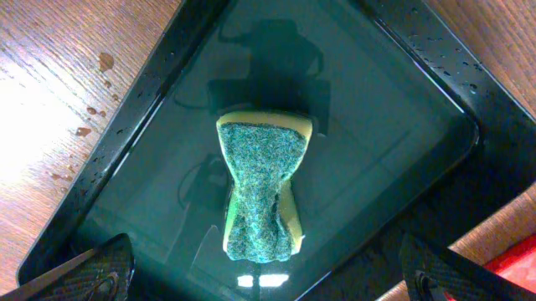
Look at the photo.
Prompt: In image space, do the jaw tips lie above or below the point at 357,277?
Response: above

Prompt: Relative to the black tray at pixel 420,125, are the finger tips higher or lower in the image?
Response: lower

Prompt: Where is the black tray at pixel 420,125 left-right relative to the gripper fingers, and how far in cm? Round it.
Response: right by 10

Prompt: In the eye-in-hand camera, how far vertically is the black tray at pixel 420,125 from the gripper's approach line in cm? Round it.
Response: up by 1

